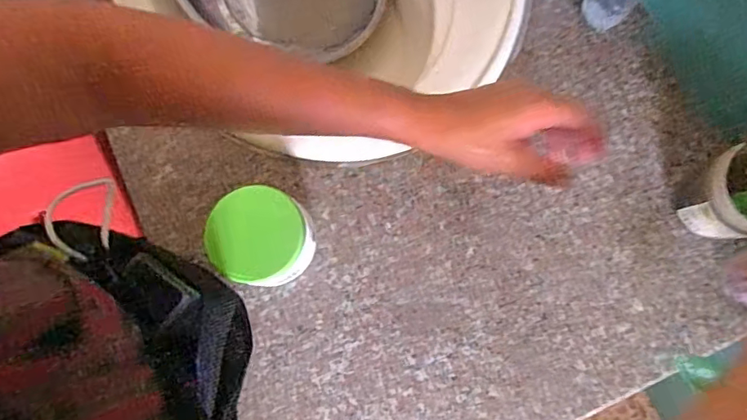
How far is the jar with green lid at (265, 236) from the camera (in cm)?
50.8
